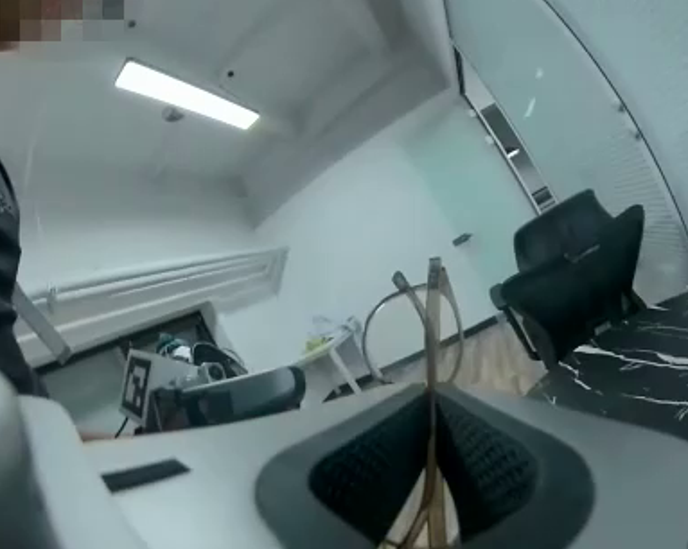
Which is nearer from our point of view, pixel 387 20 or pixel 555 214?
pixel 555 214

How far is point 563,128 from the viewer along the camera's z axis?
80.5cm

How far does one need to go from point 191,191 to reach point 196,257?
4.213 feet

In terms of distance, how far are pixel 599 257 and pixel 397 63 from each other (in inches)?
127.81

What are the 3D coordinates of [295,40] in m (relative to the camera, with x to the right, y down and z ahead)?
(-0.645, -2.320, 2.254)

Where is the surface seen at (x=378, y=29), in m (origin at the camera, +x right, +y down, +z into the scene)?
(0.193, -2.624, 2.261)

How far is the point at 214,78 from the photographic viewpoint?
7.437ft

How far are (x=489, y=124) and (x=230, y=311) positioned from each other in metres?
3.510

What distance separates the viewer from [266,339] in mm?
3323

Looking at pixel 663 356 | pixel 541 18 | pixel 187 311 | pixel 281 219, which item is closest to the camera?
pixel 663 356

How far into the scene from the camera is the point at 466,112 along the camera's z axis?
7.681ft

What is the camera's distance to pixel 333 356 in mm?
2893

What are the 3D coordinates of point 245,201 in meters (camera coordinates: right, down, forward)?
(-1.472, -1.028, 3.959)

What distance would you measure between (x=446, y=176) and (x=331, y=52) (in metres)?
1.974

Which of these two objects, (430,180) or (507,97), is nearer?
(507,97)

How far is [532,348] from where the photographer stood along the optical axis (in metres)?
1.078

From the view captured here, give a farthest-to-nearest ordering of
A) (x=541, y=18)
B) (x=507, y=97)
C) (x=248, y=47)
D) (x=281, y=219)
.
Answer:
(x=281, y=219) → (x=248, y=47) → (x=507, y=97) → (x=541, y=18)

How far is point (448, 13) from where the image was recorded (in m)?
1.206

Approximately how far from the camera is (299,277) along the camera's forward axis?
11.861 feet

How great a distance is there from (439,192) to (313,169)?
1.623m

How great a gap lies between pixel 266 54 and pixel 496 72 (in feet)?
7.499

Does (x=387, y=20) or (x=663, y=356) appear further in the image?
(x=387, y=20)

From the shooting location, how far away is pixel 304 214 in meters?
3.456
